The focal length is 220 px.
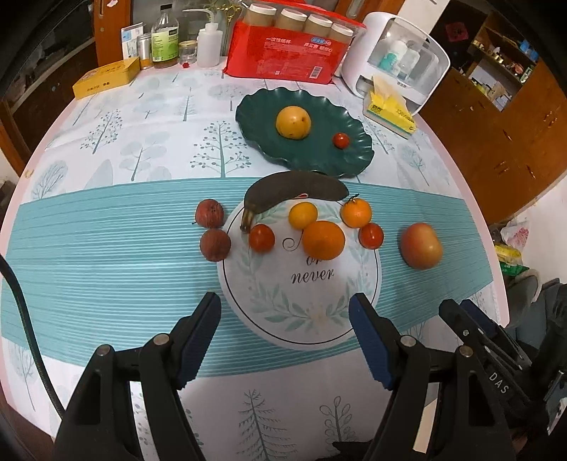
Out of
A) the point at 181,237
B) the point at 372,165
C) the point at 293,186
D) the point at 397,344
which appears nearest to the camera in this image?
the point at 397,344

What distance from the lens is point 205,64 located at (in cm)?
39.1

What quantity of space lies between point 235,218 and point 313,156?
0.521 feet

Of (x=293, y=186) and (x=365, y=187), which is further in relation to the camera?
(x=365, y=187)

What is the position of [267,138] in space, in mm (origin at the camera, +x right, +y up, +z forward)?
(-22, 155, 305)

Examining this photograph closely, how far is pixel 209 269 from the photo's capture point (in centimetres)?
21.4

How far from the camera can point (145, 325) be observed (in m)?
0.173

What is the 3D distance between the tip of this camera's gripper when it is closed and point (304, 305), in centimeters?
10.0

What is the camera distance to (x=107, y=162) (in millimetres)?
231

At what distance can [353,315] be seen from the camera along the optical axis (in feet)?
0.356

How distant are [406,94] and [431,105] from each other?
1.783 metres

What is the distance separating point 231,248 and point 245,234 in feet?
0.072

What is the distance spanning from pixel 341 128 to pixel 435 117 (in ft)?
6.580

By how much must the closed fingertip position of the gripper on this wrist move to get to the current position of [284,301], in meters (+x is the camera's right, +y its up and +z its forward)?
(0.003, -0.028, 0.089)

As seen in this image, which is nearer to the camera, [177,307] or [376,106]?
[177,307]

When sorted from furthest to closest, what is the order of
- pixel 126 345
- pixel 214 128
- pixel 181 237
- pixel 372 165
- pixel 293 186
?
pixel 372 165 → pixel 214 128 → pixel 293 186 → pixel 181 237 → pixel 126 345

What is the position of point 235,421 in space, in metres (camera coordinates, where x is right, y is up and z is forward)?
(-0.045, -0.175, 0.154)

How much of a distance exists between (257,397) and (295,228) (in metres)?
0.191

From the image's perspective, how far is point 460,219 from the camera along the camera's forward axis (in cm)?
37.9

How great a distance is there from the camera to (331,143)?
339 millimetres

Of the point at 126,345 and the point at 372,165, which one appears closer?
the point at 126,345

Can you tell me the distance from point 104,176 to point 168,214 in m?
0.134

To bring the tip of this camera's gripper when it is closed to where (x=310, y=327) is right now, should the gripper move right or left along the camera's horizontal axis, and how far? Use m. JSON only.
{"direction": "right", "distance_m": 0.030}

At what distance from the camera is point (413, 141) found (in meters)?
0.459

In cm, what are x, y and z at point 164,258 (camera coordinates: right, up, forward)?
(-12.3, -1.8, 20.4)

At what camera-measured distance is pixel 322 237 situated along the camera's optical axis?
220mm

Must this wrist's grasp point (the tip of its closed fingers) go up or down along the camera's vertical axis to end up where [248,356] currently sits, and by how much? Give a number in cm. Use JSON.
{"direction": "down", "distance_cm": 7.6}
